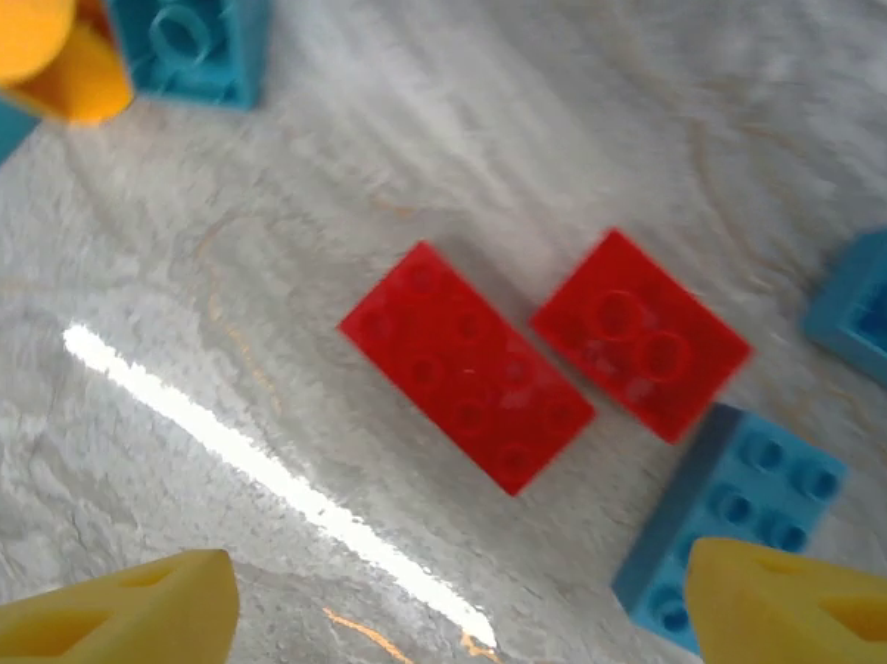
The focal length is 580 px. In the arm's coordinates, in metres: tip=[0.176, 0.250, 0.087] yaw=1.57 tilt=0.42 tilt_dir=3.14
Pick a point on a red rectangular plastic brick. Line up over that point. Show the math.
Red rectangular plastic brick: at (467, 385)
Where the gripper would land: (458, 469)
Offset right in the picture ≈ 0.002 m
Offset up in the picture ≈ 0.027 m
Picture right, in the arm's axes = (cos(yaw), sin(yaw)) = (cos(1.57), sin(1.57)) = (0.001, 1.000)
Picture up, in the arm's axes = (-sin(yaw), cos(yaw)) = (-1.000, 0.001)
Move = offset right × picture right + offset up × picture up = 0.002 × (0.001, 1.000) + 0.027 × (-1.000, 0.001) = (-0.027, 0.002) m
New position = tip + move = (0.176, 0.250) + (-0.027, 0.002) = (0.149, 0.252) m
Length of the move = √((-0.027)² + 0.002²) = 0.027 m
Lined up to begin with (within 0.02 m)? 0.027 ≥ 0.02, so no
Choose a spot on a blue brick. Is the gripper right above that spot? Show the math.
Blue brick: at (733, 520)
Where the gripper would land: (458, 469)
Offset right in the picture ≈ 0.071 m
Offset up in the picture ≈ -0.010 m
Picture right, in the arm's axes = (cos(yaw), sin(yaw)) = (cos(1.57), sin(1.57)) = (0.001, 1.000)
Picture up, in the arm's axes = (-sin(yaw), cos(yaw)) = (-1.000, 0.001)
Move = offset right × picture right + offset up × picture up = 0.071 × (0.001, 1.000) + (-0.010) × (-1.000, 0.001) = (0.010, 0.071) m
New position = tip + move = (0.176, 0.250) + (0.010, 0.071) = (0.186, 0.321) m
Length of the move = √(0.010² + 0.071²) = 0.072 m
Lined up (within 0.02 m)? 0.072 ≥ 0.02, so no
